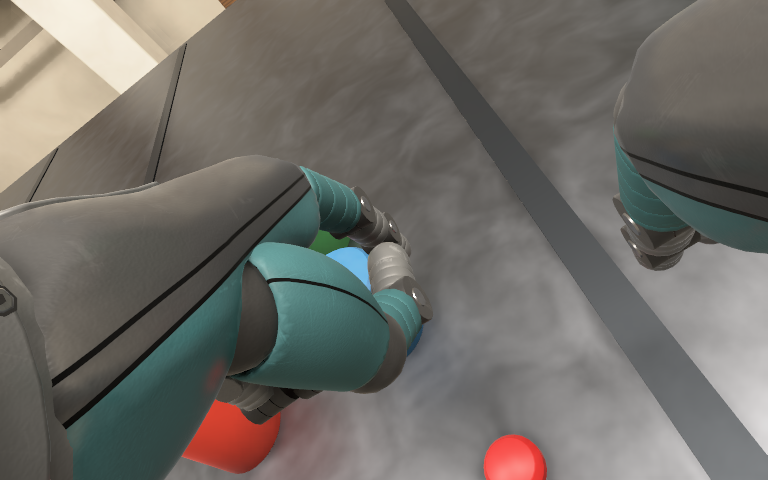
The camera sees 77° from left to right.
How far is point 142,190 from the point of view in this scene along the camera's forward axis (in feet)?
0.319

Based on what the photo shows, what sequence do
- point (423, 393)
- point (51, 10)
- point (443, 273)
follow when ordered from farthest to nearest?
point (51, 10) > point (443, 273) > point (423, 393)

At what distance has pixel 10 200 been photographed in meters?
1.280

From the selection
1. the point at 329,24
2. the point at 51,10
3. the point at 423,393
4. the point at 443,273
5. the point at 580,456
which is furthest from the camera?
the point at 51,10

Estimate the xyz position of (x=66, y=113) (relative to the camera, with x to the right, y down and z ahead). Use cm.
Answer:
(-243.5, -97.0, 369.4)

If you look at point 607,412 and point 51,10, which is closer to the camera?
point 607,412

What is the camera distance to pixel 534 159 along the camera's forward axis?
0.367 meters

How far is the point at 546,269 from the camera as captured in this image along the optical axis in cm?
30.8

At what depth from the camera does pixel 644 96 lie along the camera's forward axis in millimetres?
63

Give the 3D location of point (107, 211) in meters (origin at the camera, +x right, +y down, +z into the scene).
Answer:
(-0.041, -0.004, 0.071)

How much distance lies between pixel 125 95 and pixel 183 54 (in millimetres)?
227

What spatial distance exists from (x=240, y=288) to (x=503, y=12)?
516 mm

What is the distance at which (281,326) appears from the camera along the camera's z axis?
89 mm

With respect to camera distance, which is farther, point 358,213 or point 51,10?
point 51,10

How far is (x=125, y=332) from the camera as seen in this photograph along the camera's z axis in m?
0.060

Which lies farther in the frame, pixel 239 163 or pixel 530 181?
pixel 530 181

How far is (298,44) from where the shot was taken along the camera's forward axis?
2.575 ft

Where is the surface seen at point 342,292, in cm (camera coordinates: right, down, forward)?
(-0.9, 1.1, 10.0)

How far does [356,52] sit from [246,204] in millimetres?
602

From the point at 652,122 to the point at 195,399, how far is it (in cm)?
7.3

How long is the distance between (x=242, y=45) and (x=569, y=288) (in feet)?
2.855

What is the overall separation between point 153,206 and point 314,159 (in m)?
0.477

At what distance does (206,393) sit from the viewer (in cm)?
7.3
